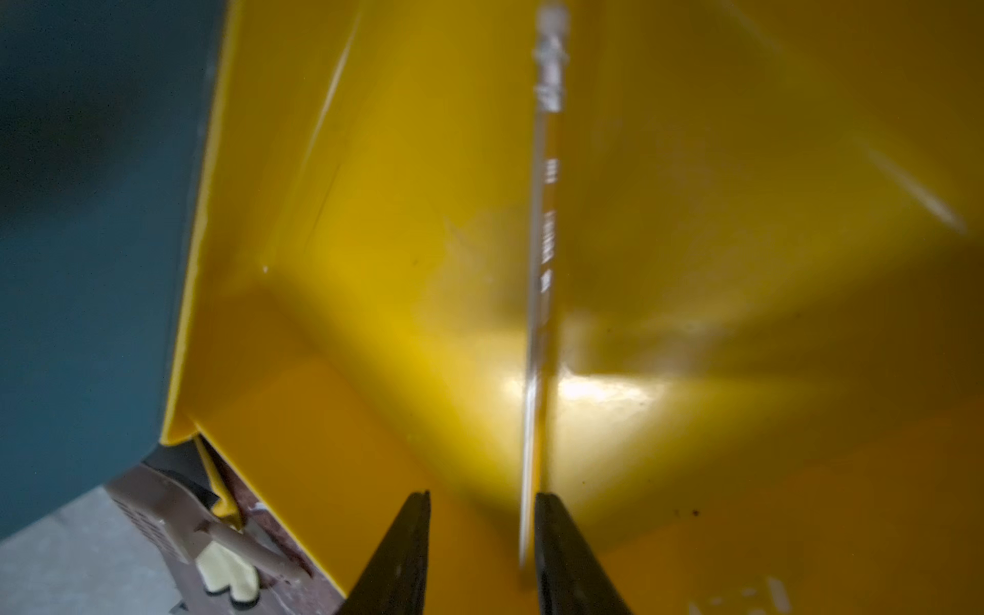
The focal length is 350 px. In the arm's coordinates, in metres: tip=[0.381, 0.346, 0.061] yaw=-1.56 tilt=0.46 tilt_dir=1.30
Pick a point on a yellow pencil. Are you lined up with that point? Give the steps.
Yellow pencil: pixel (544, 241)
Going straight down, the gripper lands at: (530, 419)
Gap right in the image ~ 0.001 m
Gap up in the image ~ 0.063 m
Image right, in the arm's axes = (cos(yaw), sin(yaw)) = (cos(-1.56), sin(-1.56)) = (0.011, -1.000)
Image up, in the arm's axes = (-sin(yaw), cos(yaw)) = (1.000, 0.011)
Move = gap right * image right + gap up * image up = 0.001 * (0.011, -1.000) + 0.063 * (1.000, 0.011) = (0.063, 0.000) m
Goal = tip + move = (0.381, 0.346) + (0.063, 0.000) = (0.444, 0.346) m
Distance to move = sqrt(0.063**2 + 0.000**2) = 0.063 m
Lined up (within 0.02 m)? 0.063 >= 0.02, so no
